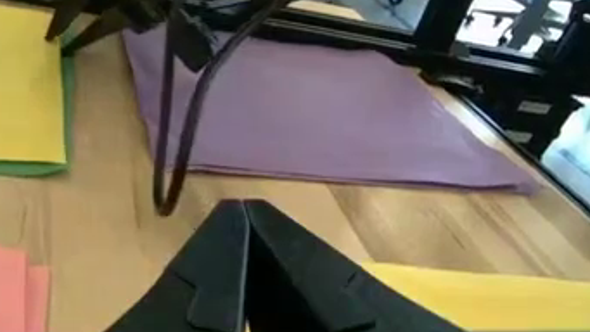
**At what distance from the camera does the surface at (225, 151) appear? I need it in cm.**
37.7cm

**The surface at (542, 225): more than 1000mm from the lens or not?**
No

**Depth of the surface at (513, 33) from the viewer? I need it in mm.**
3570mm

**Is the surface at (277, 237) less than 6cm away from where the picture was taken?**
No

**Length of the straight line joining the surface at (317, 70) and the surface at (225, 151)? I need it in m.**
0.207m

